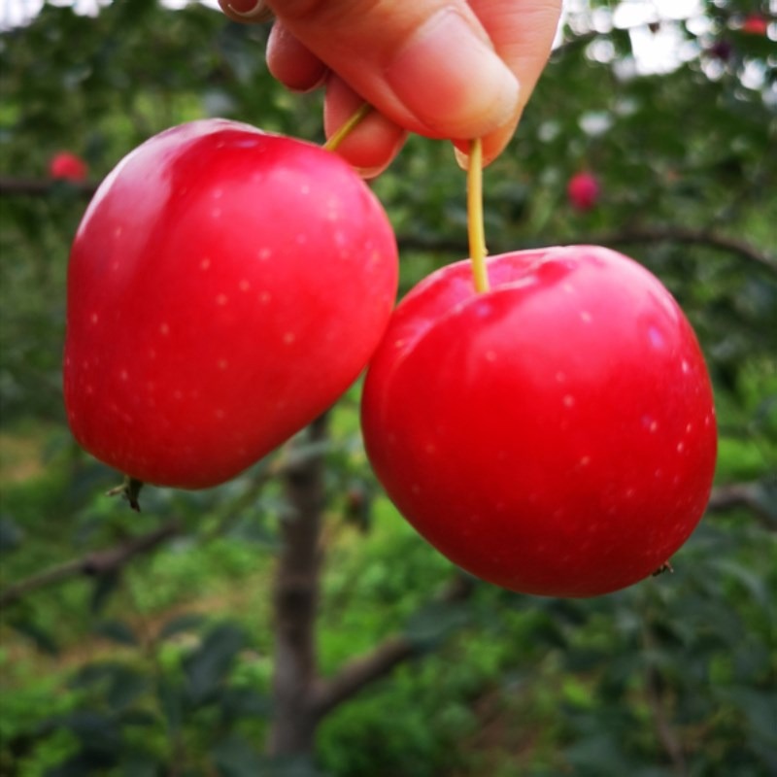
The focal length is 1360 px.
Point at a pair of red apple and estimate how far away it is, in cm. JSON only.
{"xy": [448, 378], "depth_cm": 19.4}
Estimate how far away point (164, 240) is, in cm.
19.2
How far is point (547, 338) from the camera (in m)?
0.19
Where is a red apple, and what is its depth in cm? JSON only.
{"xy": [219, 300], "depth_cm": 19.0}
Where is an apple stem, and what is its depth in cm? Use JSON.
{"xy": [477, 216], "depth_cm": 19.2}
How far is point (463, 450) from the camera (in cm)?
19.4
